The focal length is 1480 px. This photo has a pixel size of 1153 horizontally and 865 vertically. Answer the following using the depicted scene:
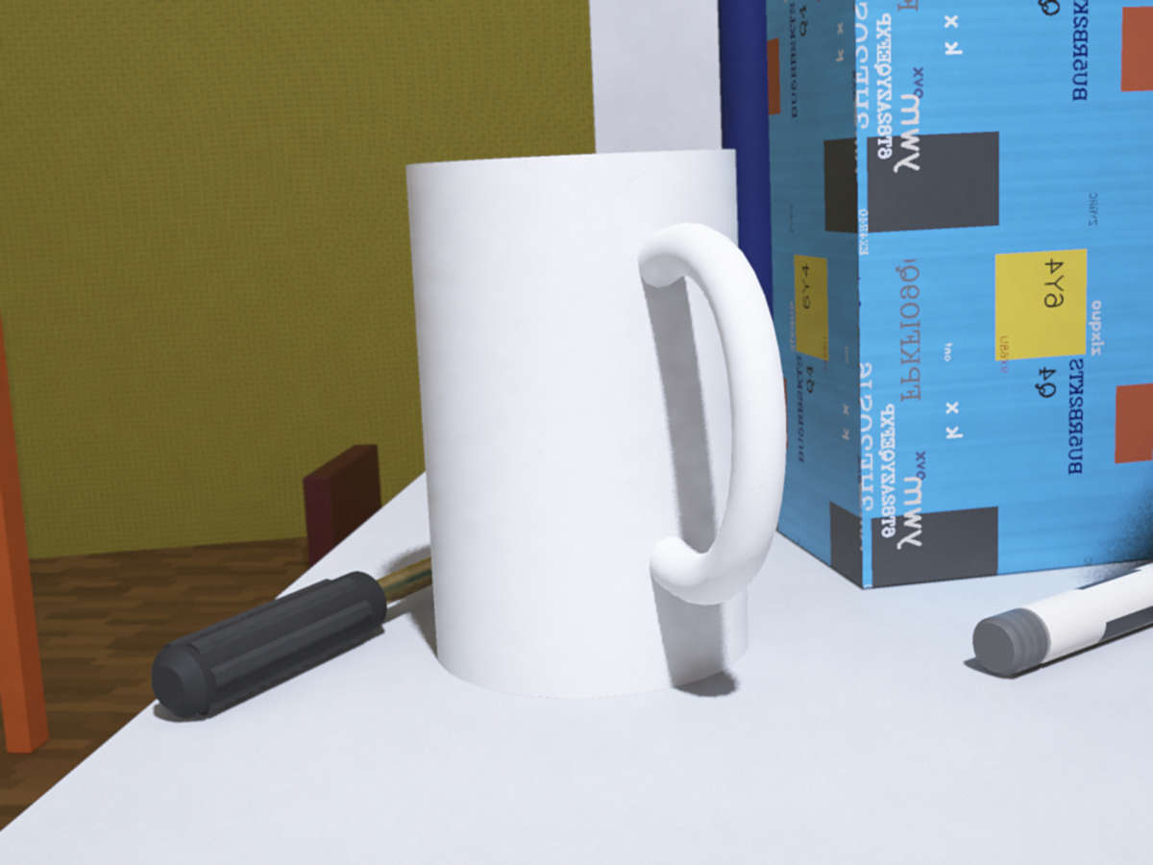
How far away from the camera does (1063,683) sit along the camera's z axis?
0.294m

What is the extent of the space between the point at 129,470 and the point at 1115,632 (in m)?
2.977

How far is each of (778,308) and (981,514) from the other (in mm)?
82

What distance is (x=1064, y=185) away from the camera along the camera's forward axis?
35.8cm

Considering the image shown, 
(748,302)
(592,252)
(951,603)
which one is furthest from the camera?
(951,603)

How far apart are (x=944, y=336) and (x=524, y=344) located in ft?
0.399

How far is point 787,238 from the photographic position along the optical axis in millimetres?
398

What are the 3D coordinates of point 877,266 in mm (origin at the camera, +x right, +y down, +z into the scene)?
(72, -39, 351)

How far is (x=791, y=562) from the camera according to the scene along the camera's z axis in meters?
0.393

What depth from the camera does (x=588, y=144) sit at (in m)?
3.133

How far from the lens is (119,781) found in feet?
0.876

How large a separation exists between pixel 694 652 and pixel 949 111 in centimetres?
14.4

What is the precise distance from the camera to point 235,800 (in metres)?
0.257

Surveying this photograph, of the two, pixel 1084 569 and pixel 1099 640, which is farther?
pixel 1084 569

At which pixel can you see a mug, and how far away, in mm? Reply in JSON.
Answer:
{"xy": [593, 418], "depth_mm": 289}

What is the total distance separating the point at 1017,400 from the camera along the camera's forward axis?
0.364 meters

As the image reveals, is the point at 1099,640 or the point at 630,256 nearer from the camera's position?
the point at 630,256

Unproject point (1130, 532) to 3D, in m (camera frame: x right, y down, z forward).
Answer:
(0.141, 0.026, 0.376)
